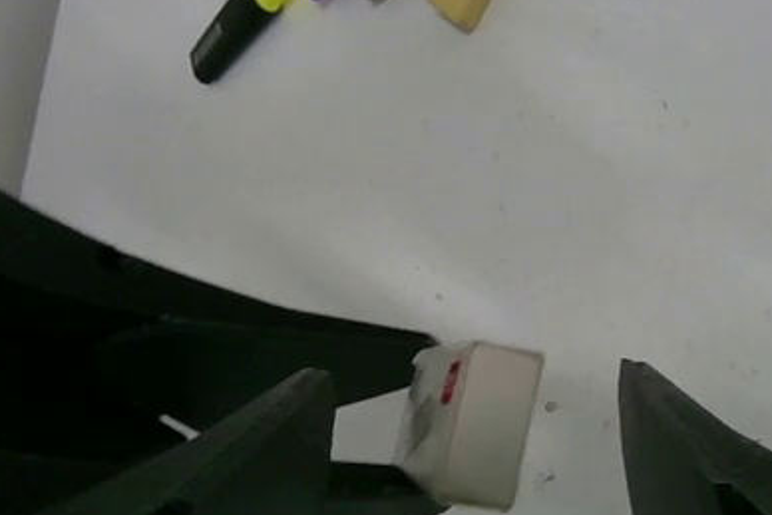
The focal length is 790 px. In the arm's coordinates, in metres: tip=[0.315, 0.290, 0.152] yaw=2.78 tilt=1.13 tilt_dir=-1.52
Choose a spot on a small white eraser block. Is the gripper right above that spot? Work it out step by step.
Small white eraser block: at (466, 424)
Spot straight below the gripper: (475, 381)
Gap right in the image ≈ 0.000 m
Gap up in the image ≈ -0.008 m
Image right, in the arm's axes = (cos(yaw), sin(yaw)) = (cos(2.78), sin(2.78)) = (-0.935, 0.354)
Image up, in the arm's axes = (-sin(yaw), cos(yaw)) = (-0.354, -0.935)
Move = gap right × image right + gap up × image up = 0.000 × (-0.935, 0.354) + (-0.008) × (-0.354, -0.935) = (0.003, 0.007) m
New position = tip + move = (0.315, 0.290) + (0.003, 0.007) = (0.318, 0.297) m
Length of the move = √(0.003² + 0.007²) = 0.008 m
Lined up (within 0.02 m)? 0.008 < 0.02, so yes
